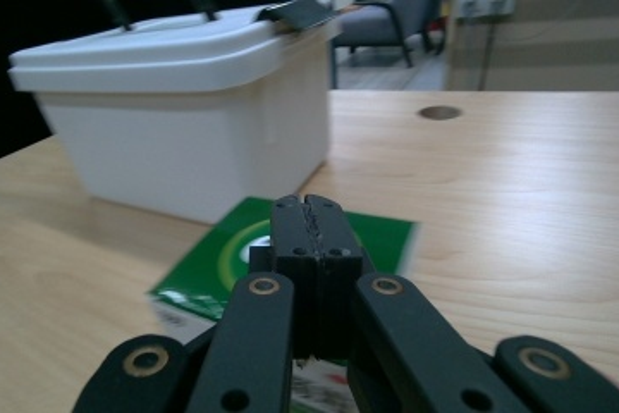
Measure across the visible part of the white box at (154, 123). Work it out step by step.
True size ≈ 24.1 cm
Opposite edges: (59, 136), (327, 102)
Apparent size = √((327 - 59)² + (136 - 102)²) = 270 px
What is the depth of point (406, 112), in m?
0.464
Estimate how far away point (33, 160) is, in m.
0.509
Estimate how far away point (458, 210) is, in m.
0.281
